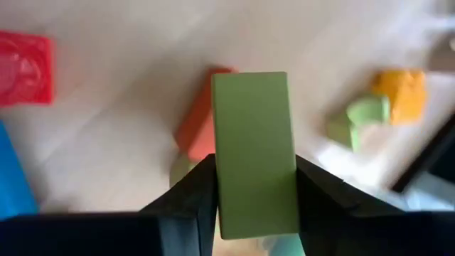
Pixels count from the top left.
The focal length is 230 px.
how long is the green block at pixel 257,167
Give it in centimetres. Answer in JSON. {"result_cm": 5.9}
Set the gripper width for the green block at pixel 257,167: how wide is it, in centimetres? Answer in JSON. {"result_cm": 2.9}
